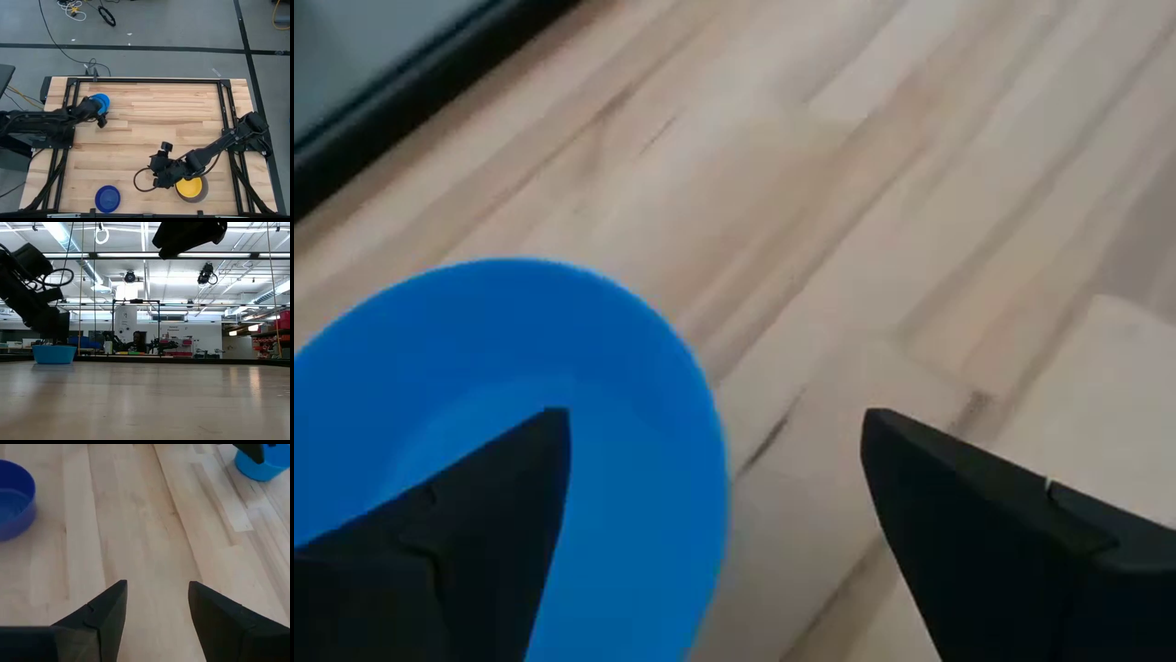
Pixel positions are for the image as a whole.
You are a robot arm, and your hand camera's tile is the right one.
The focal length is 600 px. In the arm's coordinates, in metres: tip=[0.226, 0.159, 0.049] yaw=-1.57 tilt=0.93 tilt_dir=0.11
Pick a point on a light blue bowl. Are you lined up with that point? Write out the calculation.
Light blue bowl: at (442, 414)
Spot straight below the gripper: (737, 529)
Offset right in the picture: about -0.083 m
Offset up in the picture: about 0.032 m
Picture right, in the arm's axes = (cos(yaw), sin(yaw)) = (cos(-1.57), sin(-1.57)) = (0.001, -1.000)
Picture up, in the arm's axes = (-sin(yaw), cos(yaw)) = (1.000, 0.001)
Move = offset right * picture right + offset up * picture up = -0.083 * (0.001, -1.000) + 0.032 * (1.000, 0.001) = (0.032, 0.083) m
Target = tip + move = (0.226, 0.159) + (0.032, 0.083) = (0.258, 0.242) m
Length of the move = sqrt(0.032^2 + 0.083^2) = 0.089 m
Lined up (within 0.02 m)? 0.089 >= 0.02, so no
